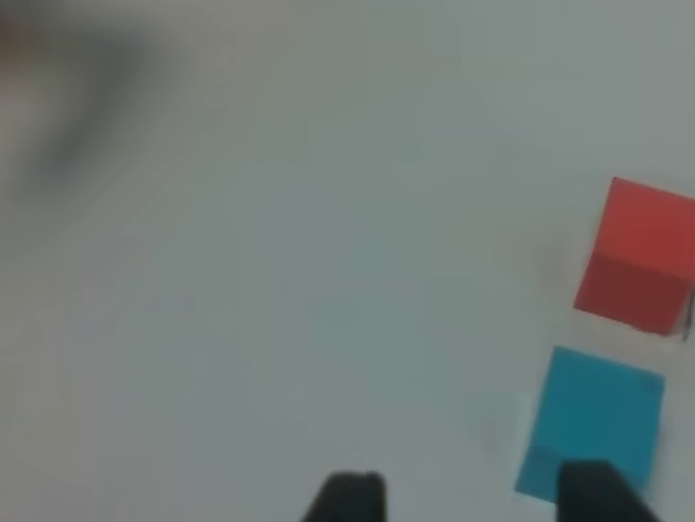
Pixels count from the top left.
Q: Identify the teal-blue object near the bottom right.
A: It is a plain teal-blue cube.
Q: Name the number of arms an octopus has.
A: An octopus has eight arms.
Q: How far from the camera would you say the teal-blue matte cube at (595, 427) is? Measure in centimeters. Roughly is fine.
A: Approx. 36 cm
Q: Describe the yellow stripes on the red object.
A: It has no stripes; it's plain red.
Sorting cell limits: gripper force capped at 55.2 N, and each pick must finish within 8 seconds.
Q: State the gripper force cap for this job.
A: 55.2 N
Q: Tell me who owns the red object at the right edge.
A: Can't tell from the photo.
